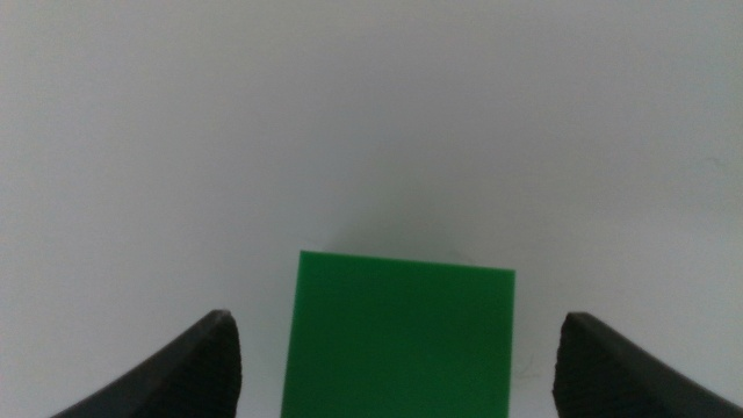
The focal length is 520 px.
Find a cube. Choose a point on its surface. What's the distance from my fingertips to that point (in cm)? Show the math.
Where the fingertips would meet: at (401, 347), depth ≈ 11.9 cm
Cube: at (401, 337), depth ≈ 12.2 cm
Forward = object depth − fingertip depth = 12.2 − 11.9 = 0.3 cm
Right of the fingertips ≈ 0.0 cm
Down from the fingertips ≈ -0.2 cm
Straight-line distance = √(forward² + right² + down²) = √(0.3² + 0.0² + (-0.2)²) = 0.4 cm
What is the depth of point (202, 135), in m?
0.17
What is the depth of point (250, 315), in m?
0.16
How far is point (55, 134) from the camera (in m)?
0.16
